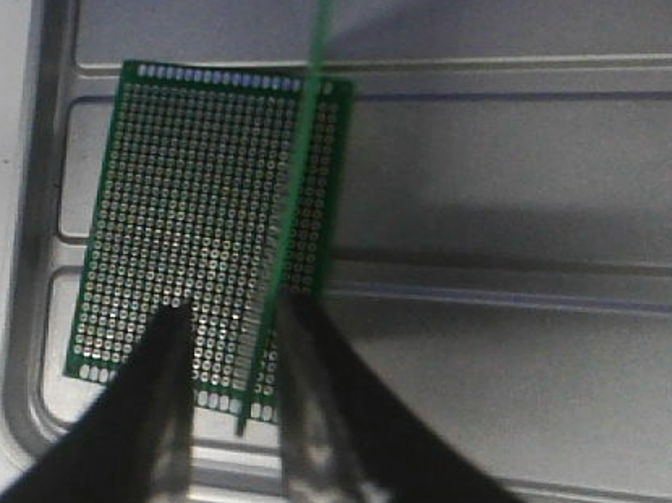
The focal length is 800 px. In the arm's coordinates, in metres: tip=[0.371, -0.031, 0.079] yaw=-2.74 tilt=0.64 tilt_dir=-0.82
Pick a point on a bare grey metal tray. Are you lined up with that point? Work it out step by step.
Bare grey metal tray: at (536, 41)
Spot straight below the gripper: (317, 351)
Error right in the picture ≈ 0.054 m
Error up in the picture ≈ 0.067 m
Picture right, in the arm's axes = (cos(yaw), sin(yaw)) = (cos(-2.74), sin(-2.74)) = (-0.920, -0.391)
Picture up, in the arm's axes = (-sin(yaw), cos(yaw)) = (0.391, -0.920)
Move = error right × picture right + error up × picture up = 0.054 × (-0.920, -0.391) + 0.067 × (0.391, -0.920) = (-0.023, -0.083) m
New position = tip + move = (0.371, -0.031) + (-0.023, -0.083) = (0.348, -0.114) m
Distance to move = √((-0.023)² + (-0.083)²) = 0.086 m
Lined up (within 0.02 m)? 0.086 ≥ 0.02, so no
